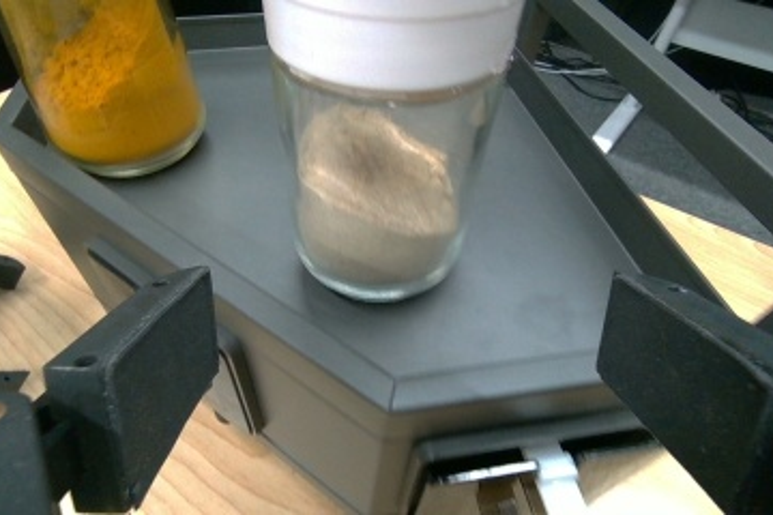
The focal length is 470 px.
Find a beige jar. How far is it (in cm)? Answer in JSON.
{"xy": [385, 202], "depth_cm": 13.9}
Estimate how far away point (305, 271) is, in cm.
19.0
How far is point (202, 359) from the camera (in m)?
0.088
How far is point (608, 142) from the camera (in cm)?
178.3
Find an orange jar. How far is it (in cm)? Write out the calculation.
Pixel: (106, 86)
Edges: (31, 99), (184, 48)
Span in the image = sqrt((184 - 31)^2 + (99 - 48)^2) = 161 px
Actual span: about 6.7 cm
Distance = focal length * actual span / span in the image = 470 * 6.7 / 161 = 19.6 cm
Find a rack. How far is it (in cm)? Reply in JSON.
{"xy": [576, 247], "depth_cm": 21.2}
